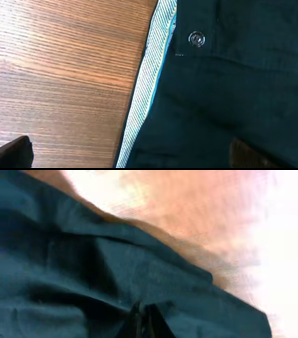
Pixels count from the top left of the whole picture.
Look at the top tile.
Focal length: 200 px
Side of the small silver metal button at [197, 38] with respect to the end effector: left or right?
Right

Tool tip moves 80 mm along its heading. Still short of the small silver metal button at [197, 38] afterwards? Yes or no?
Yes

